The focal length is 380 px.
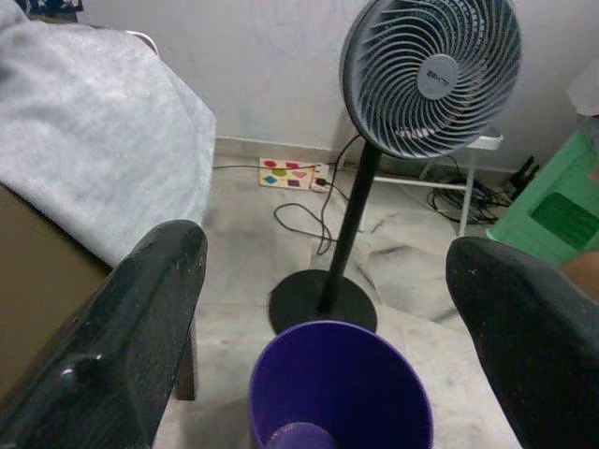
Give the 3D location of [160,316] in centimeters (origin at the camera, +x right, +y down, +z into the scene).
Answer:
(-2.6, 1.7, 7.0)

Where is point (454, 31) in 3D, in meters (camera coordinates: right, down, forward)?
(0.213, -0.270, 0.529)

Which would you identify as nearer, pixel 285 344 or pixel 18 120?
pixel 18 120

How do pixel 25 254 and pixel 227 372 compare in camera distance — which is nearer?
pixel 25 254

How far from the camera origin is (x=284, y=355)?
64.6 cm

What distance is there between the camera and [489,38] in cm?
54.4

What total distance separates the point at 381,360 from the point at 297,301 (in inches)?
15.43

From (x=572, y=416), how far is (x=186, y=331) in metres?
0.077

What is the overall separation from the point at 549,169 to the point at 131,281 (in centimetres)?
127.0

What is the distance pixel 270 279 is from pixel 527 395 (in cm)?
102.0

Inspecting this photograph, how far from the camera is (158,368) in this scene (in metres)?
0.071

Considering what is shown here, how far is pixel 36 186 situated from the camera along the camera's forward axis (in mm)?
169

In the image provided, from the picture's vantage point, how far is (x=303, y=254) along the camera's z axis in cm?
117.1

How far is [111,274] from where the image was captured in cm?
7.1

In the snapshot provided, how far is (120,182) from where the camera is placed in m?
0.211

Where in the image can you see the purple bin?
[338, 384]

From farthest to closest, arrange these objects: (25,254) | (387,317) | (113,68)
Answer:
1. (387,317)
2. (113,68)
3. (25,254)

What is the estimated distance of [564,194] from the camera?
1070mm
